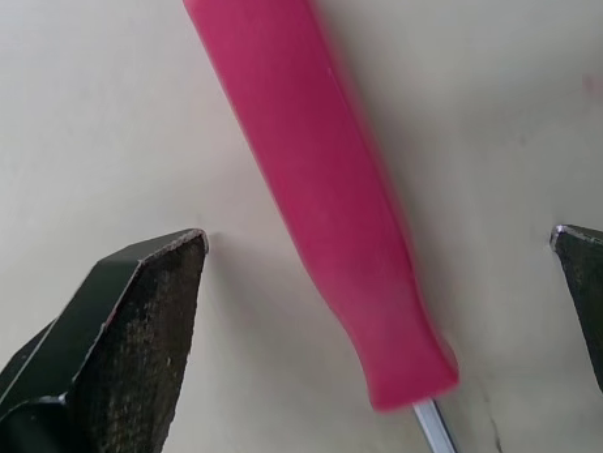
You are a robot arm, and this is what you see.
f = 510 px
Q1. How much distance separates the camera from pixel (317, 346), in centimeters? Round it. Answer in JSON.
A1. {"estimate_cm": 11}

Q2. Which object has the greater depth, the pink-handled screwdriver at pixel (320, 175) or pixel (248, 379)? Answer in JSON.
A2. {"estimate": "pixel (248, 379)"}

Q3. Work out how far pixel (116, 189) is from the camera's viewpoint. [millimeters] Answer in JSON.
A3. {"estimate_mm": 104}

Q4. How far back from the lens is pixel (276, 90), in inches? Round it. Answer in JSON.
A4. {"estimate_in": 3}

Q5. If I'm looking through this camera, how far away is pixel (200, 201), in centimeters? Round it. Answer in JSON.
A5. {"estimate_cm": 10}

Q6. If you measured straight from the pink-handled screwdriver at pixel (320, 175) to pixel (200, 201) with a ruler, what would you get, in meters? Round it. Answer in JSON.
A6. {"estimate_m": 0.03}

